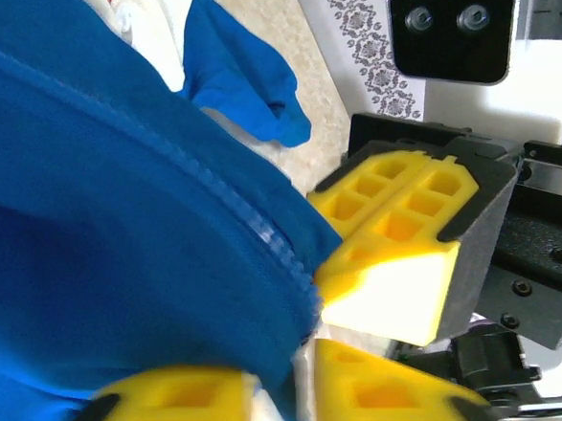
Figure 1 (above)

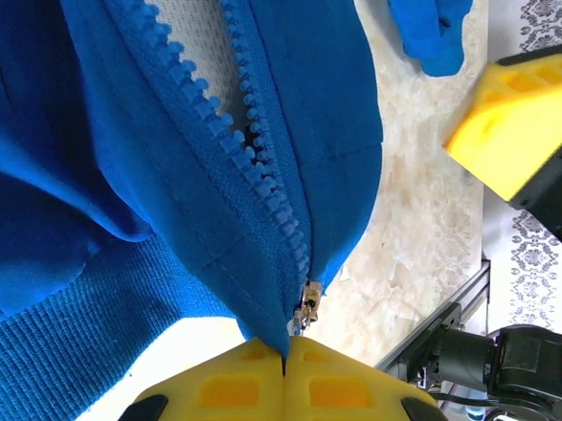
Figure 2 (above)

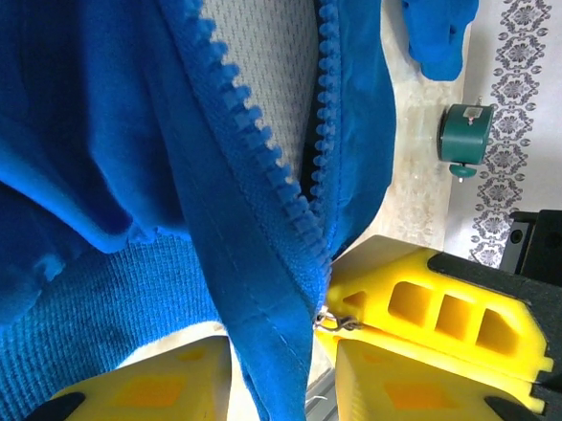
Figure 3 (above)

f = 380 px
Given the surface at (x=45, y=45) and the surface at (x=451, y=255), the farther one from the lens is the surface at (x=451, y=255).
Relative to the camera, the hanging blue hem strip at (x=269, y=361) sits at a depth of 8.9 cm.
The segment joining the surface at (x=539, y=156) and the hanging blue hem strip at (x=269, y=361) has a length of 70.9 cm.
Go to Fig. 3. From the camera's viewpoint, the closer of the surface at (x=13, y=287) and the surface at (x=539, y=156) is the surface at (x=13, y=287).
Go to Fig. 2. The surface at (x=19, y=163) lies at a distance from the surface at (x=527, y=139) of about 16.6 cm.
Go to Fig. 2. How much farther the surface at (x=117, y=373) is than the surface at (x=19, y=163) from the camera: 2.6 cm.
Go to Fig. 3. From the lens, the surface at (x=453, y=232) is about 71.6 cm away.
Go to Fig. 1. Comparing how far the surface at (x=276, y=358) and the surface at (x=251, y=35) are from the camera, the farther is the surface at (x=251, y=35).
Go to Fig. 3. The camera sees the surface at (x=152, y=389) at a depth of 7.1 cm.
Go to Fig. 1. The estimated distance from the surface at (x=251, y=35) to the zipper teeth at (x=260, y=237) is 37.2 cm.
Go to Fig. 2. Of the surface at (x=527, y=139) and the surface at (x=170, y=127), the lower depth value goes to the surface at (x=170, y=127).
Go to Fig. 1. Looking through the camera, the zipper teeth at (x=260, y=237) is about 7.9 cm away.
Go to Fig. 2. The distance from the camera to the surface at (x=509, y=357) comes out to 38.8 cm.
